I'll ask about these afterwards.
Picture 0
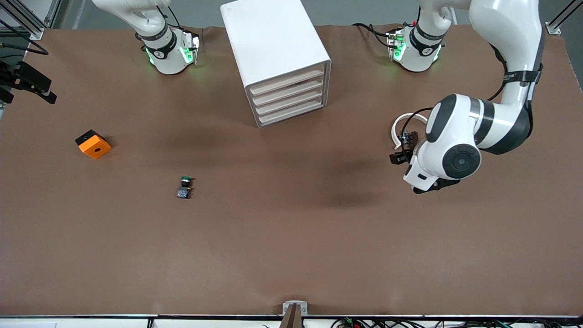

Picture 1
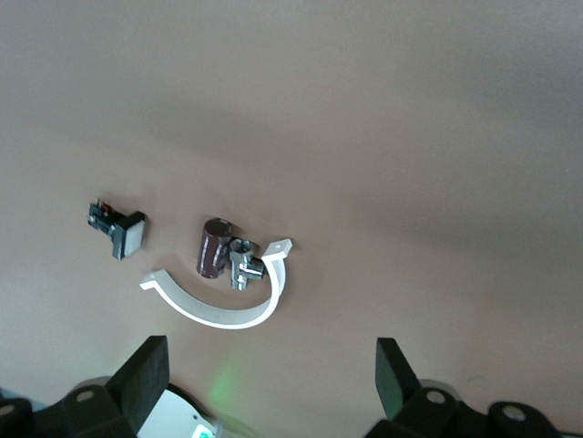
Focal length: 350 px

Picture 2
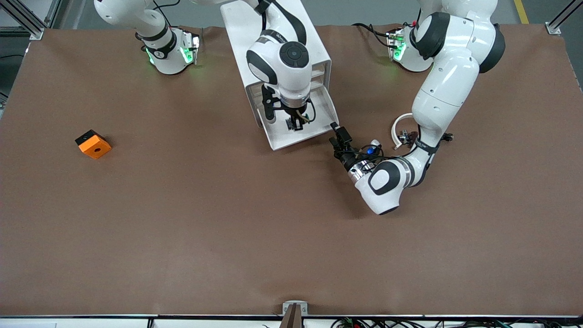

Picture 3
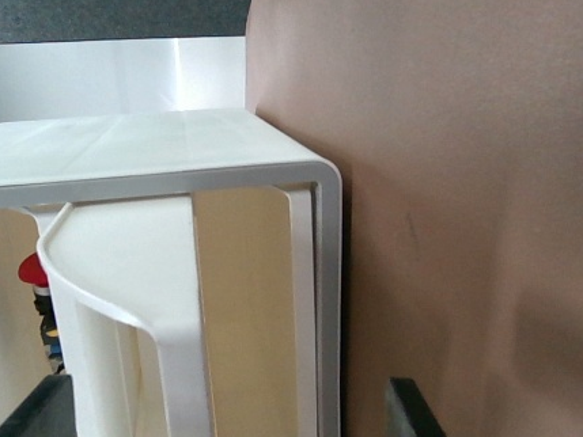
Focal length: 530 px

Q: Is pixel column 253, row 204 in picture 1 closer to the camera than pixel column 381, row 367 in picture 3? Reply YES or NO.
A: NO
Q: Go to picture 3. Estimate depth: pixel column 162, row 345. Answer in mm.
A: 191mm
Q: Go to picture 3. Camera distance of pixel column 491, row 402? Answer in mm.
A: 163mm
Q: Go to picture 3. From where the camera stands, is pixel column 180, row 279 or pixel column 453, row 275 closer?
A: pixel column 453, row 275
